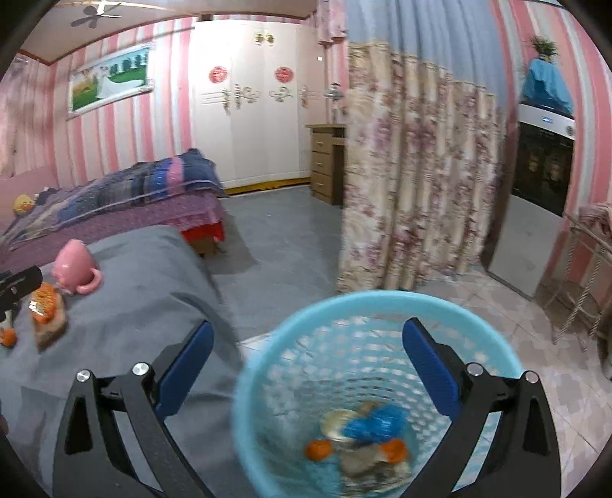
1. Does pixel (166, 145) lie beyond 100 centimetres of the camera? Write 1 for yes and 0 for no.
1
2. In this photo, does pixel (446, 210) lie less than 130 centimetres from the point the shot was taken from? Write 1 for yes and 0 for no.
1
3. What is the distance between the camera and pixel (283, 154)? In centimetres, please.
258.8
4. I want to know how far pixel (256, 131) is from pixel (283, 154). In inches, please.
16.8
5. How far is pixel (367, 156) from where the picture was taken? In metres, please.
0.633
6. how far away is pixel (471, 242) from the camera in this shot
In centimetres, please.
93.8
